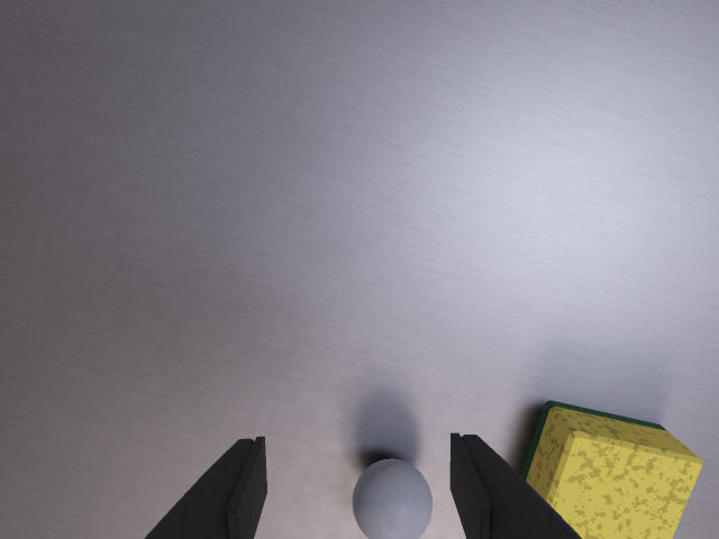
Give me the depth of the ball near <392, 501>. I need it in centimeters. Leave out the unit.
=> 22.8
How far away does the sponge near <610, 473> sit from the point where this was shot, in centimeters? Leave out the unit.
=> 22.7
Kindly provide the distance between the sponge near <610, 473> and the ball near <392, 501>. I need it in centimeters. Leave out the unit.
=> 10.1
